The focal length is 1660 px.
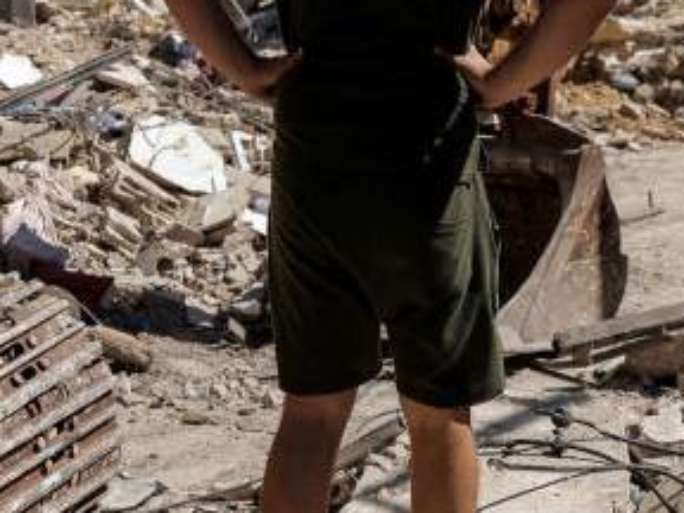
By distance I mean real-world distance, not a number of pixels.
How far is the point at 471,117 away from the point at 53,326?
202 cm

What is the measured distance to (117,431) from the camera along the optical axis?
4.98 m

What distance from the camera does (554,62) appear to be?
3.17 m

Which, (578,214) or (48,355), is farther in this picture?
(578,214)

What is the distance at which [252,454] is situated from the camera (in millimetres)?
6069

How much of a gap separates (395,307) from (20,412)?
5.69 ft

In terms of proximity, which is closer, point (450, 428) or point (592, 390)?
point (450, 428)

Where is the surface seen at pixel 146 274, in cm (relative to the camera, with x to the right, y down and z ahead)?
(-95, 8, 837)

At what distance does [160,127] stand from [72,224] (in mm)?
1571

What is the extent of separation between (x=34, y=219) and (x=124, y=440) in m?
2.31

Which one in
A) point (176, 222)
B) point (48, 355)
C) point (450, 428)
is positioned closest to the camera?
point (450, 428)

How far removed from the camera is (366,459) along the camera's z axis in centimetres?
503

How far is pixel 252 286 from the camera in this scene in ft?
26.9

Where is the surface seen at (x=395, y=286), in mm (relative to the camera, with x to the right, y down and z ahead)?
(103, 57, 3205)

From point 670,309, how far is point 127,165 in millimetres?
4098

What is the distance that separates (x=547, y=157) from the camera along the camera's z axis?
7.15m

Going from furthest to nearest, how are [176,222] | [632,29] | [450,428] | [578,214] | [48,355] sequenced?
[632,29] → [176,222] → [578,214] → [48,355] → [450,428]

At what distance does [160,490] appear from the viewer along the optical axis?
5332 mm

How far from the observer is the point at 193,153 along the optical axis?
9.92 metres

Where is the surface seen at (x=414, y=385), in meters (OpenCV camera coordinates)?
(0.14, 0.25, 3.24)

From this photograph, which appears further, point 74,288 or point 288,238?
point 74,288

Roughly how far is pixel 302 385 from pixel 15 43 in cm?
989

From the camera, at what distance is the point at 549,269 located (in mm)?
6694
